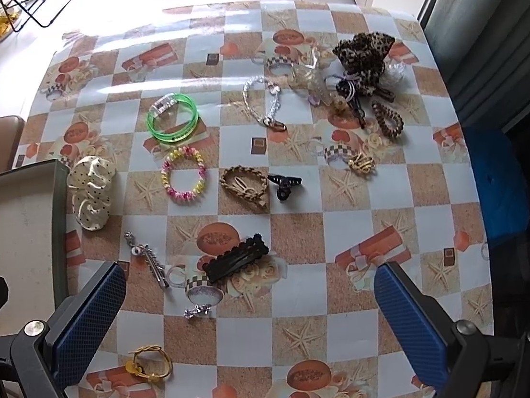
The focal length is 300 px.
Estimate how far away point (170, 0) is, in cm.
136.4
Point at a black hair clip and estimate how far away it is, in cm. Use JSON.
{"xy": [250, 251], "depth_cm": 34.3}
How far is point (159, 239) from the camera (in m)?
0.359
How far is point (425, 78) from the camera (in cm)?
42.8
